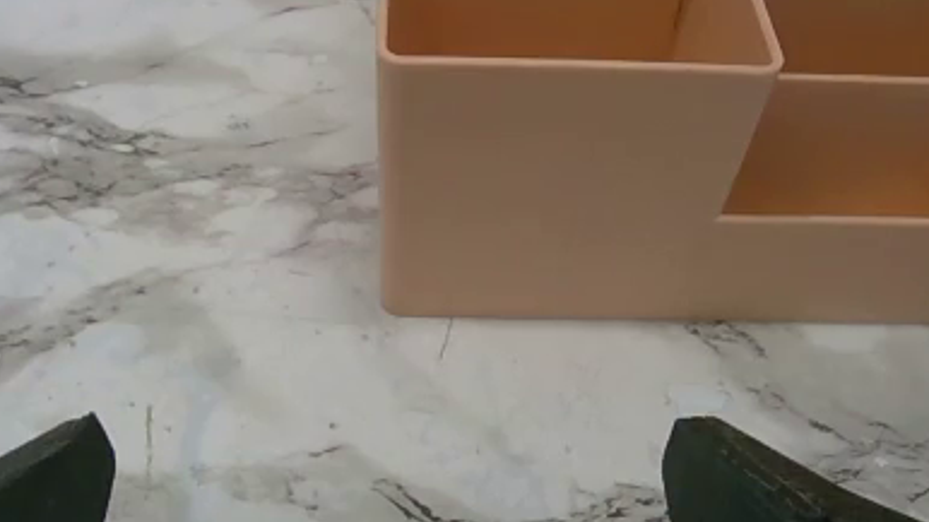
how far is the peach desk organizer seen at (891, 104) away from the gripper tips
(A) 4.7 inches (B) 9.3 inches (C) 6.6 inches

C

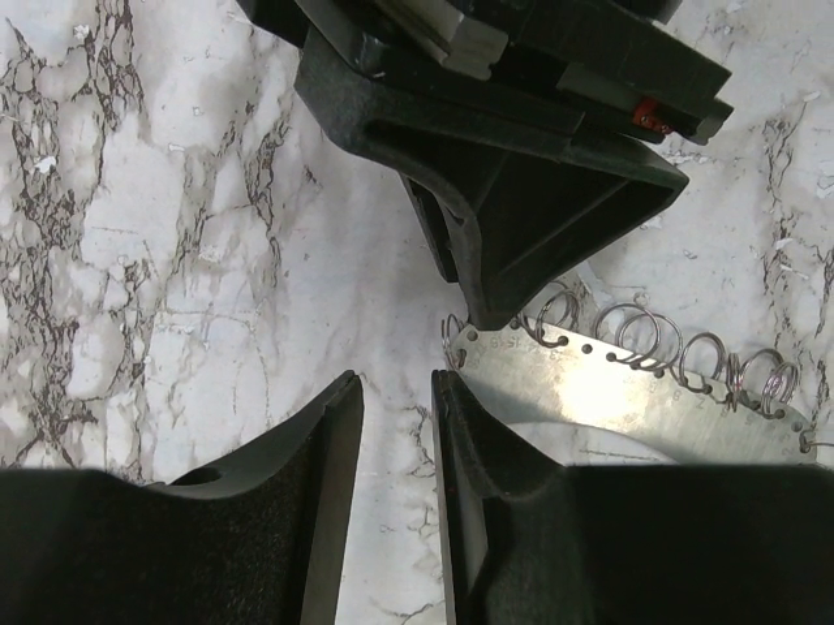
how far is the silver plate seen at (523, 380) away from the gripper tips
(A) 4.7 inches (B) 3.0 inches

B

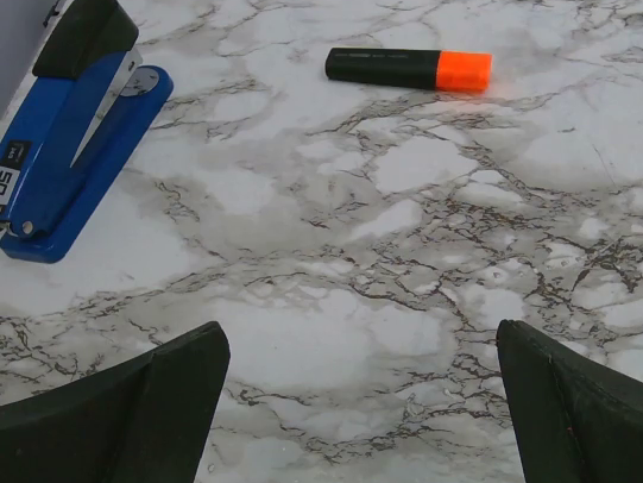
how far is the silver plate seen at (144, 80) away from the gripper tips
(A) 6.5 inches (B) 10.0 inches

B

